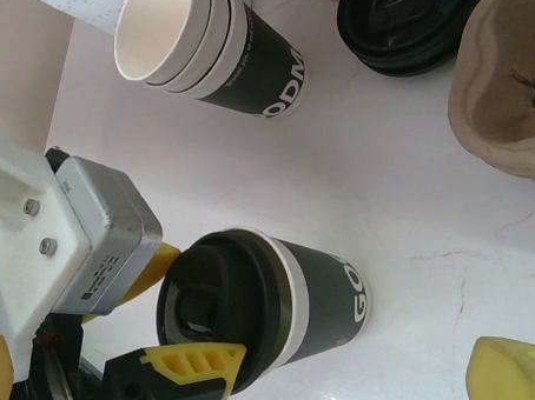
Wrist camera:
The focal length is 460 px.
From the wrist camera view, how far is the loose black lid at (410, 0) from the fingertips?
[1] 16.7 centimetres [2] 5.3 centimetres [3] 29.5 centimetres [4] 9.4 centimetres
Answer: 3
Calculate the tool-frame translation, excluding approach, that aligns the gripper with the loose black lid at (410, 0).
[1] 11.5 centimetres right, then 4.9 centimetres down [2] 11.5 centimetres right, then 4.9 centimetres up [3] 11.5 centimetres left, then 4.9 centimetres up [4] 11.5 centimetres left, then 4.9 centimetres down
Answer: 2
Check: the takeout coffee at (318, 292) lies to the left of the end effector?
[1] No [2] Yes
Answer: 1
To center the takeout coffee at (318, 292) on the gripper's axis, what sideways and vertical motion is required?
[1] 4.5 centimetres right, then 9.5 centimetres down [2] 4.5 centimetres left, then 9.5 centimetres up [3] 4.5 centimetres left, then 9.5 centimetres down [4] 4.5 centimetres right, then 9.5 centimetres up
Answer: 1
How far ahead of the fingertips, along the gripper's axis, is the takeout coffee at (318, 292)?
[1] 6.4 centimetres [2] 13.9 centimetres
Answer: 2
